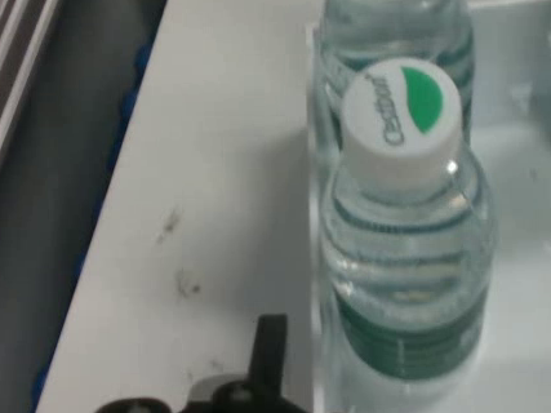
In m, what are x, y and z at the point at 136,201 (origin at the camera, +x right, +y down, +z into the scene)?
(-0.076, -0.003, 0.433)

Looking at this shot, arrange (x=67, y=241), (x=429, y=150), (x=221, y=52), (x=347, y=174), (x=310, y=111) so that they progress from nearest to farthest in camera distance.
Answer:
(x=429, y=150) → (x=347, y=174) → (x=310, y=111) → (x=221, y=52) → (x=67, y=241)

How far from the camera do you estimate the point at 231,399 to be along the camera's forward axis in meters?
0.128

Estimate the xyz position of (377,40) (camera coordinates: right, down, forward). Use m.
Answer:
(0.035, -0.057, 0.266)

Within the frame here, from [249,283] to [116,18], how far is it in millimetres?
444

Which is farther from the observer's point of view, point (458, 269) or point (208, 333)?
point (208, 333)

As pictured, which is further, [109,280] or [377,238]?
[109,280]

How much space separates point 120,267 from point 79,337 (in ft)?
0.132

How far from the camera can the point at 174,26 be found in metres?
0.486

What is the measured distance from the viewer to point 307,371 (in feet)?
1.214

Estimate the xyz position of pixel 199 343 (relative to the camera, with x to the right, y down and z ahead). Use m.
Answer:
(-0.037, 0.068, 0.388)

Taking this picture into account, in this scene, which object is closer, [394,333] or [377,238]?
[377,238]

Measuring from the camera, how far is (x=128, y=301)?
407 millimetres

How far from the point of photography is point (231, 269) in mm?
403

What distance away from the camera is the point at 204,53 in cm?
47.1

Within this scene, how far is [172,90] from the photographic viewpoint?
46.3cm

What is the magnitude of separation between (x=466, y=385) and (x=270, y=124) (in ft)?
0.586

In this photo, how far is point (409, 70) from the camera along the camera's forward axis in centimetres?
20.5

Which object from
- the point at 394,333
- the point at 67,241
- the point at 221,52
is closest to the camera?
the point at 394,333

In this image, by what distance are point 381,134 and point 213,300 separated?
21.7 cm

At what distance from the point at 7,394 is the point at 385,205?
0.470m

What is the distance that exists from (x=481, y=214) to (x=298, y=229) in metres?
0.178

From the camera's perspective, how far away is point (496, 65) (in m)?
0.395
